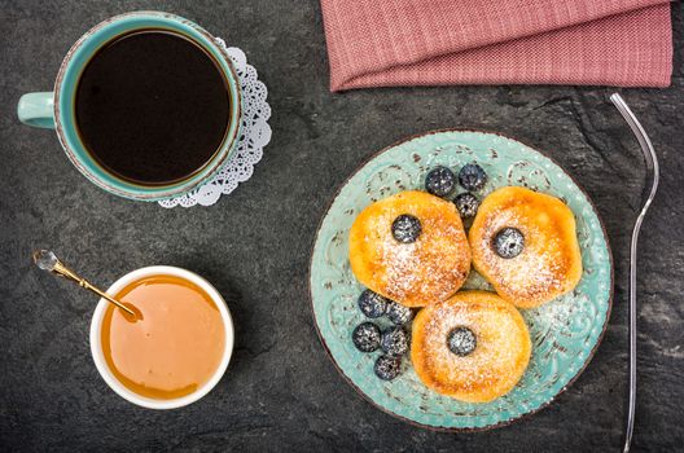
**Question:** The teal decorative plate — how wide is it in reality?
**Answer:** I'd put it at 20.3 cm.

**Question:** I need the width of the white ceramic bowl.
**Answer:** 9.6 cm wide.

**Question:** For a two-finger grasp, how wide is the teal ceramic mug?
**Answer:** Around 11.1 cm, I'd say.

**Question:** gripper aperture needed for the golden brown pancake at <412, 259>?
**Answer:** 8.0 cm, roughly.

